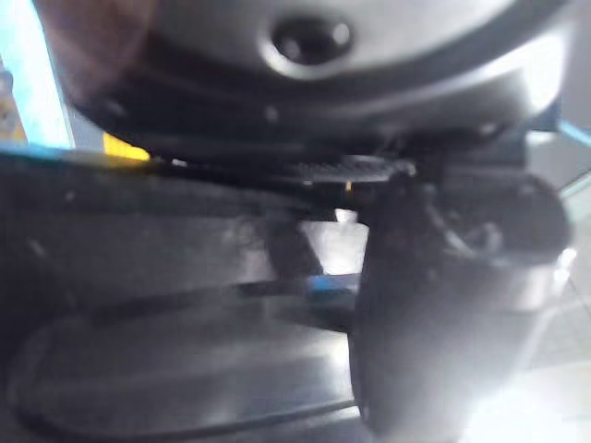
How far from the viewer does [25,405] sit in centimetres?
6.2

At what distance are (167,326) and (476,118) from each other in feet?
0.271

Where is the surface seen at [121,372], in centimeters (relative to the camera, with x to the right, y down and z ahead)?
(-4.8, 3.5, 7.1)

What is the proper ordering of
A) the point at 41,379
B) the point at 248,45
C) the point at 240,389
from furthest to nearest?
1. the point at 240,389
2. the point at 41,379
3. the point at 248,45

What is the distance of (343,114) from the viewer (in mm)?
48

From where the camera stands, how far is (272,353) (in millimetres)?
85

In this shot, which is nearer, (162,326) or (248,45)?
(248,45)

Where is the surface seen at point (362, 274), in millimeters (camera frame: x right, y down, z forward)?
(13, 9, 65)

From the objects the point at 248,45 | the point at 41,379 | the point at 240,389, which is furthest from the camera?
the point at 240,389

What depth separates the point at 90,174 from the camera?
0.060 meters

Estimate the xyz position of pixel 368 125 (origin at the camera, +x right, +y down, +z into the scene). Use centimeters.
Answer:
(1.1, -1.9, 4.9)

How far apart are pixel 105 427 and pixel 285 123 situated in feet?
0.291

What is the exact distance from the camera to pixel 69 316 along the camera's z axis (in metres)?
0.064

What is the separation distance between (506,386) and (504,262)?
23 millimetres

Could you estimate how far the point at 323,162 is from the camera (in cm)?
6.1

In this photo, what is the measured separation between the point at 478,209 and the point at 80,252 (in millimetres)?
81

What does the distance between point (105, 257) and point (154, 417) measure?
0.157ft

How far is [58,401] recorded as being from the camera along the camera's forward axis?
66 millimetres

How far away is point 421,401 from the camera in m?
0.055

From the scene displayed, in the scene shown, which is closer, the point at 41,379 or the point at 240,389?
the point at 41,379

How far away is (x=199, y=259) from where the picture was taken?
0.235 feet

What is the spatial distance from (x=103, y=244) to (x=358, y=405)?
0.073 m

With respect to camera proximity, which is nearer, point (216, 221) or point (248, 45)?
point (248, 45)
